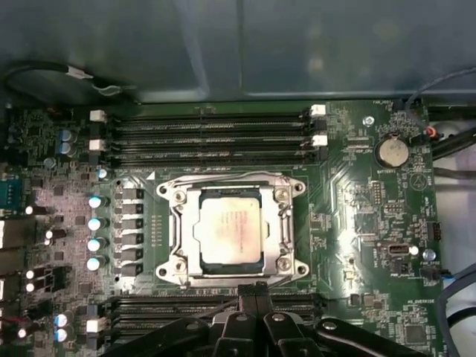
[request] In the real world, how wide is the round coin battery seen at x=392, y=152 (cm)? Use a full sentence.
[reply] Edge to edge, the round coin battery seen at x=392, y=152 spans 2.3cm.
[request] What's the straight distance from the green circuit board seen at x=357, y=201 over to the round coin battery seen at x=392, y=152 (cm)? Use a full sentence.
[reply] A straight line from the green circuit board seen at x=357, y=201 to the round coin battery seen at x=392, y=152 would be 4.1cm long.
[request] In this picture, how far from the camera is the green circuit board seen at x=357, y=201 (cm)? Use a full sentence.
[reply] The depth of the green circuit board seen at x=357, y=201 is 20.4cm.
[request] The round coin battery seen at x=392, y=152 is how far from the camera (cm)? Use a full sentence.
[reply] From where the picture was taken, the round coin battery seen at x=392, y=152 is about 20.1cm away.
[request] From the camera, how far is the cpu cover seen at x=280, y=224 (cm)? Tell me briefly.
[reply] The depth of the cpu cover seen at x=280, y=224 is 19.7cm.
